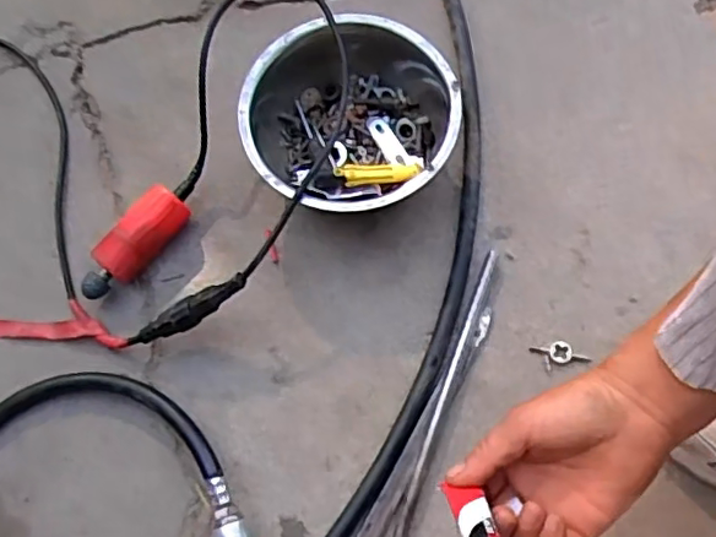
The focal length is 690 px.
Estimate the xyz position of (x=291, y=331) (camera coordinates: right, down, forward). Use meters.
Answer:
(-0.059, 0.056, 0.607)

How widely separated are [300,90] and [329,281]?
0.604ft

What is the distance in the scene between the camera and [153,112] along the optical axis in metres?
0.673

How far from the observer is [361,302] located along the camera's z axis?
614 millimetres

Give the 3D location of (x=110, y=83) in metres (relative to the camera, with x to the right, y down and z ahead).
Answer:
(-0.245, -0.183, 0.683)

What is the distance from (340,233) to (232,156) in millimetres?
131

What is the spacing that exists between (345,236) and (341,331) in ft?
0.288

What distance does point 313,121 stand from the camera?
647 mm

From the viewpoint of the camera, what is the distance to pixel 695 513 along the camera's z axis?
1.752ft

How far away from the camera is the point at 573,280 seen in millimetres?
609

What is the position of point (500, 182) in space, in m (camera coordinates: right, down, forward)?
(0.131, -0.079, 0.632)

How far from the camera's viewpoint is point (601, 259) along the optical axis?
611 mm

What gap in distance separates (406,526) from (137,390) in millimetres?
246

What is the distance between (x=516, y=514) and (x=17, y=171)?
0.547m

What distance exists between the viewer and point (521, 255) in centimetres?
61.8

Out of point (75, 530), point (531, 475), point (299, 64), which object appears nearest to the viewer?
point (531, 475)

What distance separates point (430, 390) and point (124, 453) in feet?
0.870

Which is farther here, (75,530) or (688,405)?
(75,530)

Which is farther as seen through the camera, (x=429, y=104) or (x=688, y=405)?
(x=429, y=104)

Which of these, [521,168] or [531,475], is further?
[521,168]

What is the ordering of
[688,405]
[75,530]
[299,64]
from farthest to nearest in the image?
[299,64], [75,530], [688,405]

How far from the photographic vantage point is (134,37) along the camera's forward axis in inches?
27.52

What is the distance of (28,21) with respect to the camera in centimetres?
70.7
